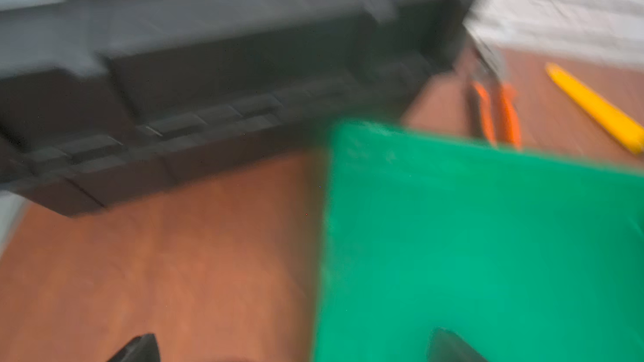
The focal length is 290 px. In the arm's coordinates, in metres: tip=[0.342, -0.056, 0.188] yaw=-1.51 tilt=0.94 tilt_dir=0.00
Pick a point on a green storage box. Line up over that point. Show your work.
Green storage box: at (559, 259)
Where the gripper would land: (278, 338)
Gap right in the picture ≈ 0.283 m
Gap up in the picture ≈ 0.067 m
Picture right, in the arm's axes = (cos(yaw), sin(yaw)) = (cos(-1.51), sin(-1.51)) = (0.061, -0.998)
Picture up, in the arm's axes = (-sin(yaw), cos(yaw)) = (0.998, 0.061)
Move = gap right * picture right + gap up * picture up = 0.283 * (0.061, -0.998) + 0.067 * (0.998, 0.061) = (0.084, -0.278) m
New position = tip + move = (0.342, -0.056) + (0.084, -0.278) = (0.426, -0.334) m
Length of the move = sqrt(0.084^2 + (-0.278)^2) = 0.290 m
Already lined up (within 0.02 m)? 0.290 >= 0.02, so no
